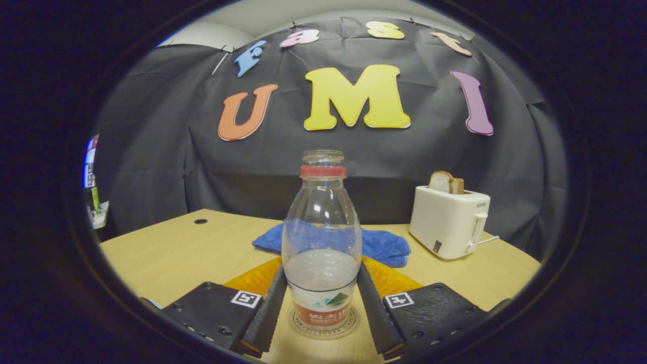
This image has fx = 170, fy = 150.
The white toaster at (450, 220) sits 25.3 cm from the camera.
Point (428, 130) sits 40.0 cm from the camera.
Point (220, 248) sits 31.5 cm from the camera.
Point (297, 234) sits 10.0 cm from the camera.
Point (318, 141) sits 52.5 cm from the camera.
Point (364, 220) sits 53.1 cm from the camera.
